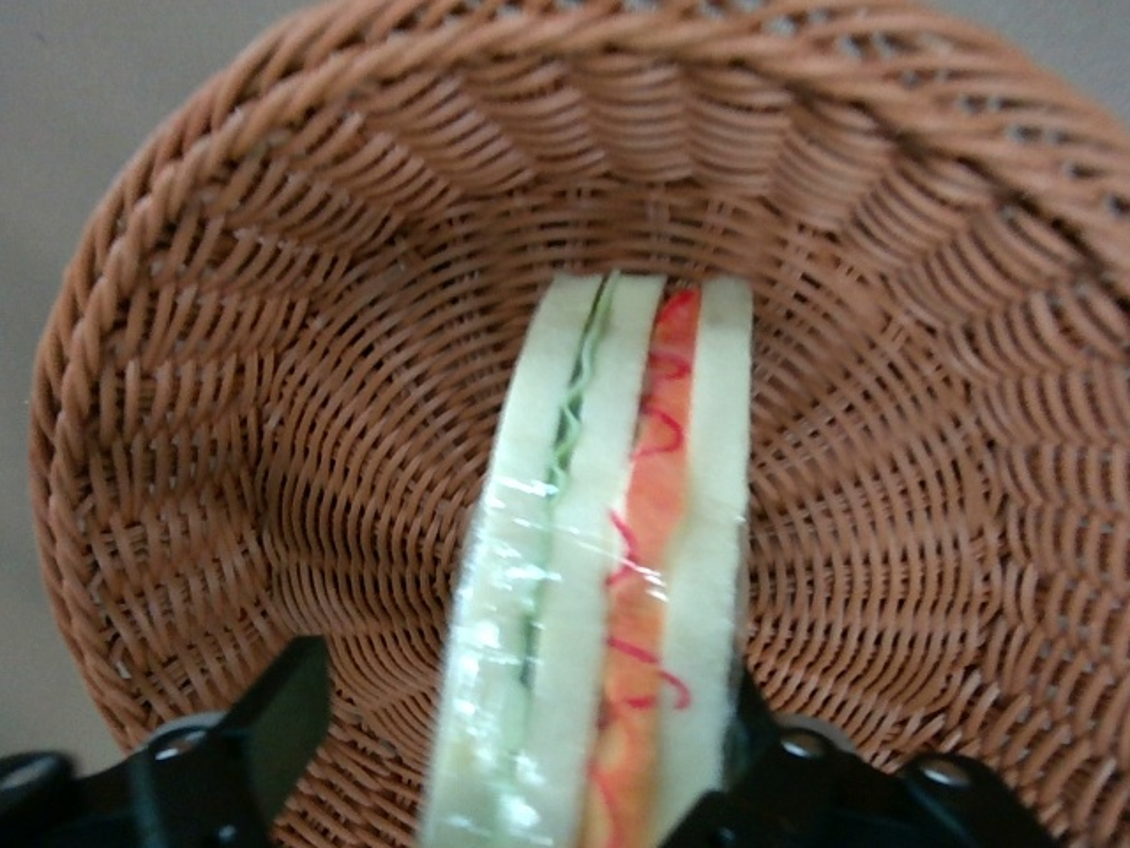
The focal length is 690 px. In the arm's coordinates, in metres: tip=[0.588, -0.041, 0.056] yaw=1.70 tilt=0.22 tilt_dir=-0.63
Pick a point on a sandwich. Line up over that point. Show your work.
Sandwich: pixel (601, 582)
Where the gripper would land: (519, 652)
Error right in the picture ~ 0.023 m
Error up in the picture ~ 0.037 m
Picture right, in the arm's axes = (cos(yaw), sin(yaw)) = (cos(1.70), sin(1.70)) = (-0.129, 0.992)
Picture up, in the arm's axes = (-sin(yaw), cos(yaw)) = (-0.992, -0.129)
Move = error right * picture right + error up * picture up = 0.023 * (-0.129, 0.992) + 0.037 * (-0.992, -0.129) = (-0.040, 0.018) m
Target = tip + move = (0.588, -0.041) + (-0.040, 0.018) = (0.548, -0.023) m
Length of the move = sqrt((-0.040)**2 + 0.018**2) = 0.044 m
Already lined up (within 0.02 m)? 0.044 >= 0.02, so no
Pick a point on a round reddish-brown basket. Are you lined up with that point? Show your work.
Round reddish-brown basket: pixel (265, 407)
Where the gripper would land: (519, 652)
Error right in the picture ~ -0.085 m
Error up in the picture ~ 0.045 m
Picture right, in the arm's axes = (cos(yaw), sin(yaw)) = (cos(1.70), sin(1.70)) = (-0.129, 0.992)
Picture up, in the arm's axes = (-sin(yaw), cos(yaw)) = (-0.992, -0.129)
Move = error right * picture right + error up * picture up = -0.085 * (-0.129, 0.992) + 0.045 * (-0.992, -0.129) = (-0.034, -0.090) m
Target = tip + move = (0.588, -0.041) + (-0.034, -0.090) = (0.554, -0.131) m
Length of the move = sqrt((-0.034)**2 + (-0.090)**2) = 0.096 m
Lined up (within 0.02 m)? 0.096 >= 0.02, so no
